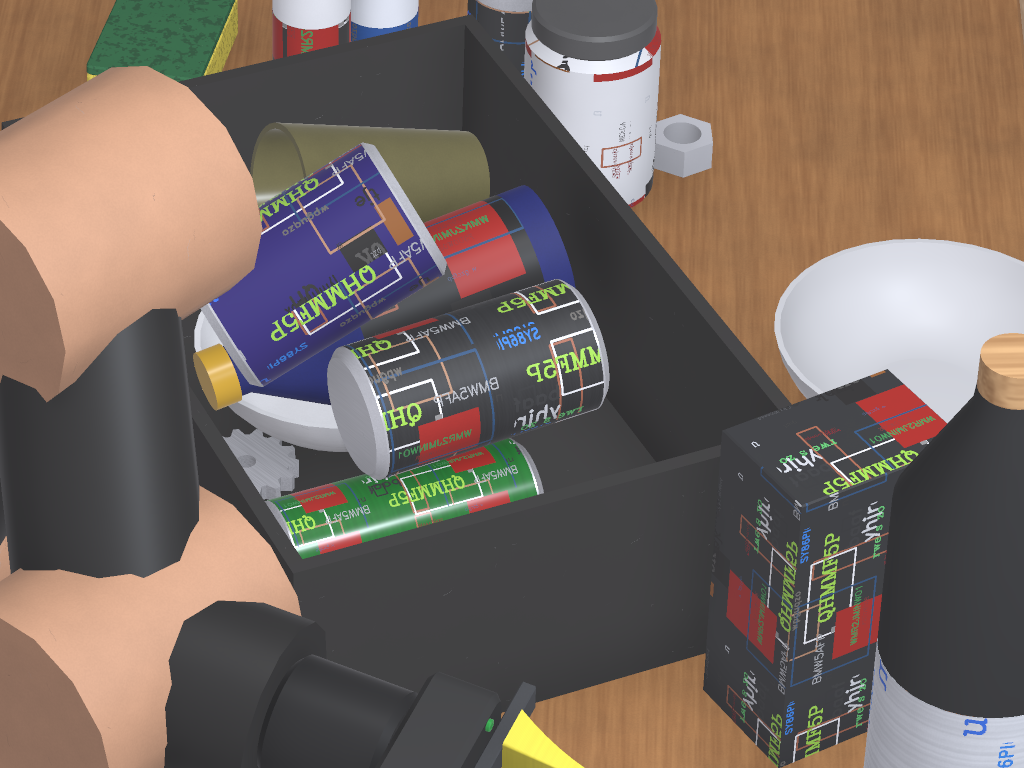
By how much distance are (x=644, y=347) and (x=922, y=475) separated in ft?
1.292

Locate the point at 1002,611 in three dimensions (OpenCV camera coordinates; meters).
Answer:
(0.200, 0.093, 1.785)

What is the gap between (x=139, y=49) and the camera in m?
2.418

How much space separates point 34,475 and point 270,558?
96 millimetres

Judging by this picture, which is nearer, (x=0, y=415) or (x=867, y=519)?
(x=0, y=415)

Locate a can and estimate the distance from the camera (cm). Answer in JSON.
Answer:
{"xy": [468, 378], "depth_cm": 206.5}

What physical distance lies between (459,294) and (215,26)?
36.6cm

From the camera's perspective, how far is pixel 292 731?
162.9 cm

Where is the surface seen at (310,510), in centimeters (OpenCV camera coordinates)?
(-9.5, 6.0, 207.1)

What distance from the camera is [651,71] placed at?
231.4 centimetres

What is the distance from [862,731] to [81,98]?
564mm

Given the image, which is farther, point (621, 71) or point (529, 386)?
point (621, 71)

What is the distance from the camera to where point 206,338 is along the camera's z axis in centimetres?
220.0

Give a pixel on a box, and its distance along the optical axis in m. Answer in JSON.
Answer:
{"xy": [807, 561], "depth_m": 1.947}

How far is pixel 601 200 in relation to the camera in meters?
2.174

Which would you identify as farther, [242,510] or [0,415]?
[242,510]

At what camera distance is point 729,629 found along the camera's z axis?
201.9 cm

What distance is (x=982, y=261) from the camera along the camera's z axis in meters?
2.271

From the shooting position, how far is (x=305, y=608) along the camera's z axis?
1.951 meters
